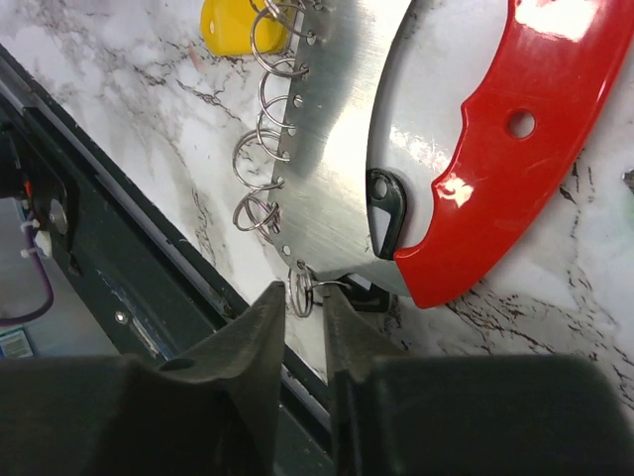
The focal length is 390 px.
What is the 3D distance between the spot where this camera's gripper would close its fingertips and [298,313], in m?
0.019

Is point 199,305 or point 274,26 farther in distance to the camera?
point 199,305

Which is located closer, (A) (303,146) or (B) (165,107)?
(A) (303,146)

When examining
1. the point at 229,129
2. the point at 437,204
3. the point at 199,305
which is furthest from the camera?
the point at 199,305

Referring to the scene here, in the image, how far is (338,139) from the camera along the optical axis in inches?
5.10

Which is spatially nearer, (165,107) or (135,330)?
(165,107)

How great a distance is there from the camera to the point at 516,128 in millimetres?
96

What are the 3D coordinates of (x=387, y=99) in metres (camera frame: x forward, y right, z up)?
(0.119, 0.021, 0.043)

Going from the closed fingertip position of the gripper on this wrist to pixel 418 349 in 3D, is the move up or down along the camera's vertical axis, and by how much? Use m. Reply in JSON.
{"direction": "down", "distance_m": 0.019}

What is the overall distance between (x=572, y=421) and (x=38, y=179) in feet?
1.301

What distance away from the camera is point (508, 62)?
92 mm

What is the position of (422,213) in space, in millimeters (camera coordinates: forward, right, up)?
(121, 32, 8)

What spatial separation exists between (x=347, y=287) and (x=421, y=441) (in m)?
0.112

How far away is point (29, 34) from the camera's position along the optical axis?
285 millimetres

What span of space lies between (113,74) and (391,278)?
0.201 metres

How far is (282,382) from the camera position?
0.200 meters

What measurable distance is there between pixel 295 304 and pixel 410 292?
5.6 cm

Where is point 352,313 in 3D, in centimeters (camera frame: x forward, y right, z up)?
(10.8, 0.9, -2.0)

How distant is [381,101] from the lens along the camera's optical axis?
12.0cm

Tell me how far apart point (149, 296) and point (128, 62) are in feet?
0.477

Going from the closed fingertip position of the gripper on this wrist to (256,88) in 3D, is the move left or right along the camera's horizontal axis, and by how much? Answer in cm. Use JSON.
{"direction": "left", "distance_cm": 1.9}

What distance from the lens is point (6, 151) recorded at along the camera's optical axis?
320 millimetres

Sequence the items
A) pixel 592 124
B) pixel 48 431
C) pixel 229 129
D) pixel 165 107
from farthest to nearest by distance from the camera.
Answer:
1. pixel 165 107
2. pixel 229 129
3. pixel 592 124
4. pixel 48 431

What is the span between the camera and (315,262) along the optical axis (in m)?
0.148

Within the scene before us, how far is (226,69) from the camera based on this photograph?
16.2 cm

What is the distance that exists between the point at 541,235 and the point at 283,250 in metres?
0.092

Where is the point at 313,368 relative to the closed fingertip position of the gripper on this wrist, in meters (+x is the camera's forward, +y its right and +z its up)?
(0.025, 0.003, -0.038)
